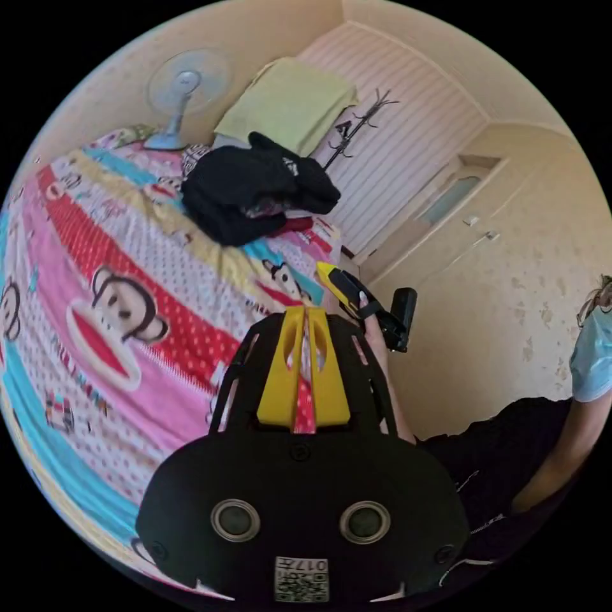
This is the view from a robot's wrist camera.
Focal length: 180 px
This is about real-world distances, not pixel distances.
- distance from point x=257, y=163 to point x=275, y=187: 85mm
- depth reading for point x=239, y=189: 372mm
- measured depth of point x=232, y=165: 353mm
- point x=265, y=197 range from camera: 403mm
